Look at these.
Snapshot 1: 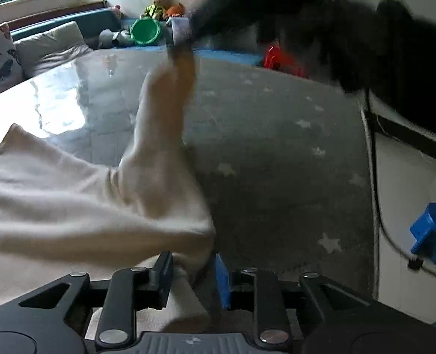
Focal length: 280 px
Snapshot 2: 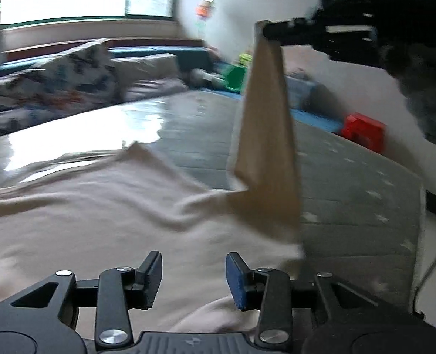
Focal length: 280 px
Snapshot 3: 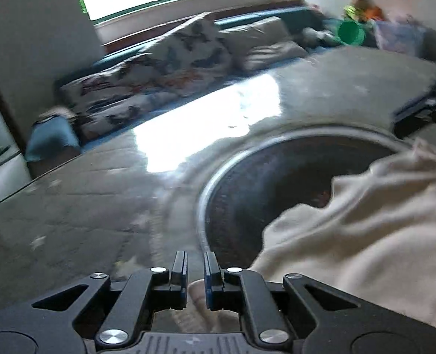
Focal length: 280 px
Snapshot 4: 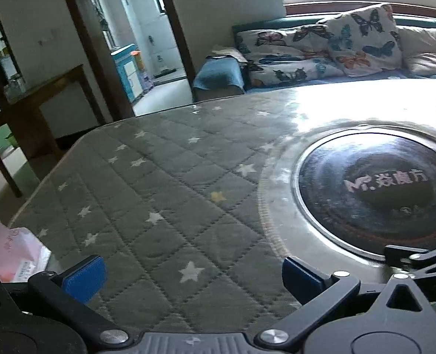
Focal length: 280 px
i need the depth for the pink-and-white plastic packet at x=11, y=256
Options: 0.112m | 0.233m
0.233m

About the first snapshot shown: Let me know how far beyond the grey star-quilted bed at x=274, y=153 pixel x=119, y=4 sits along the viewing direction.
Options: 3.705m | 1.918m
1.918m

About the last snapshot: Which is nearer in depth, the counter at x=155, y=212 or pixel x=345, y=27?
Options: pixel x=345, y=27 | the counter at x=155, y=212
the counter at x=155, y=212

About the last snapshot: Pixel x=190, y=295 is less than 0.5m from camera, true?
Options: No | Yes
Yes

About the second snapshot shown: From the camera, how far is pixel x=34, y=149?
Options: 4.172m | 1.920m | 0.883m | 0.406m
0.406m

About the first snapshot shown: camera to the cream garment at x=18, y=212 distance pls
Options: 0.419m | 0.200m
0.200m

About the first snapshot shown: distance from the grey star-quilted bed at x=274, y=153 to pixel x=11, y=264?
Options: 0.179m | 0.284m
0.284m

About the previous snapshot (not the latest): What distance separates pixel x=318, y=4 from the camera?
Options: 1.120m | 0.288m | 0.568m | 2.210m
2.210m

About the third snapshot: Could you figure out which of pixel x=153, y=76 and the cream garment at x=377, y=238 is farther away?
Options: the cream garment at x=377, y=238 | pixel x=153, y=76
pixel x=153, y=76

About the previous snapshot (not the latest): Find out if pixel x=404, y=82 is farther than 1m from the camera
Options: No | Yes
No

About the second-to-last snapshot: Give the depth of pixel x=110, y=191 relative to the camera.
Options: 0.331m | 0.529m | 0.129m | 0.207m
0.331m

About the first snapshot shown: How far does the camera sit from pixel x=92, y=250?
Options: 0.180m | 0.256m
0.180m

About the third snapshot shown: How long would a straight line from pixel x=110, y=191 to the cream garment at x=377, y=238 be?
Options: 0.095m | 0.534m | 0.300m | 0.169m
0.300m

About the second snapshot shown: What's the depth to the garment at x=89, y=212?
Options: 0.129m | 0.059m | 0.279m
0.279m

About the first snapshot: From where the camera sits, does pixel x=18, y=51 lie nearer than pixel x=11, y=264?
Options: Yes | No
No

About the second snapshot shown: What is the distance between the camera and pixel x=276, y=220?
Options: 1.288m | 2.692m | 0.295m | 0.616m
0.295m

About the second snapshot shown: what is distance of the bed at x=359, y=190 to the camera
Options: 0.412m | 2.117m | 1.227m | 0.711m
0.412m

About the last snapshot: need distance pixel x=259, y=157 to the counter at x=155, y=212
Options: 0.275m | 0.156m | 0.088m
0.156m

